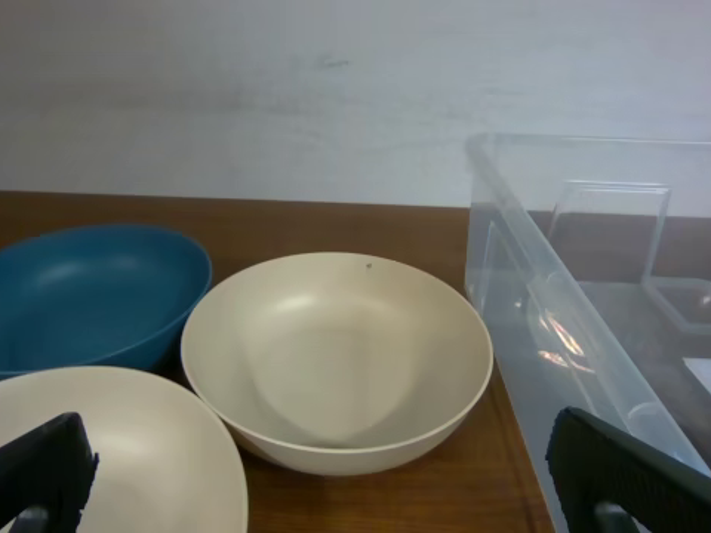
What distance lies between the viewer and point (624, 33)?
52.6 cm

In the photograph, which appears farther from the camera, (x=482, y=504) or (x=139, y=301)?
(x=139, y=301)

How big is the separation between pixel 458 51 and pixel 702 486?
0.545 metres

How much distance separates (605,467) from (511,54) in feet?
1.787

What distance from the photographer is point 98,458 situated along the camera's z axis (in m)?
0.261

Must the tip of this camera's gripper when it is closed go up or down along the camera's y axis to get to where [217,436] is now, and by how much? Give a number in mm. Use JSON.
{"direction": "down", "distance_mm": 50}

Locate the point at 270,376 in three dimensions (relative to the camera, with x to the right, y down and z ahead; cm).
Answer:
(-6.1, 7.9, 34.1)

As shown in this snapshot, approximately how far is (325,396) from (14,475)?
26.8 cm

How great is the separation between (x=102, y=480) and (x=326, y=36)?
0.475 metres

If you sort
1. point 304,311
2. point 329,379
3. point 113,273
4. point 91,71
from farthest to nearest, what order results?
1. point 91,71
2. point 113,273
3. point 304,311
4. point 329,379

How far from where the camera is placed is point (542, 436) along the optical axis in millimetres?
263

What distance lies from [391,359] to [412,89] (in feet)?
1.105

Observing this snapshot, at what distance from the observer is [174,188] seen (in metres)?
0.619

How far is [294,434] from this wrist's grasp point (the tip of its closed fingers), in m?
0.217

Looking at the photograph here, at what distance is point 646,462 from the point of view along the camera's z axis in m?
0.073

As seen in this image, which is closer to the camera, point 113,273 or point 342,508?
point 342,508

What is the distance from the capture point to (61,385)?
26.2 cm

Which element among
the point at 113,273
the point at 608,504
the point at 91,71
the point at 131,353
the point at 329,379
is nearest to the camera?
the point at 608,504

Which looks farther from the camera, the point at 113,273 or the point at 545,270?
the point at 113,273

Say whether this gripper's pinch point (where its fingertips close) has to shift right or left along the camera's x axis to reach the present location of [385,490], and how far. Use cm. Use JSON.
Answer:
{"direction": "right", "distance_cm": 2.4}

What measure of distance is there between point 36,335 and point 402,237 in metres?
0.366

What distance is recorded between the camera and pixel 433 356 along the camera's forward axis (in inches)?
13.64

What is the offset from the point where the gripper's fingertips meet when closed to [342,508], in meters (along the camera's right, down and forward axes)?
(0.000, 0.098, 0.167)

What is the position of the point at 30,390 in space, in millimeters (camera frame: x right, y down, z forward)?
(-183, 69, 257)

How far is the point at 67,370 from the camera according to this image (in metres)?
0.265

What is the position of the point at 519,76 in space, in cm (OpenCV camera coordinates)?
(18.3, -21.3, 54.9)

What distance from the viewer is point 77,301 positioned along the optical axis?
16.06 inches
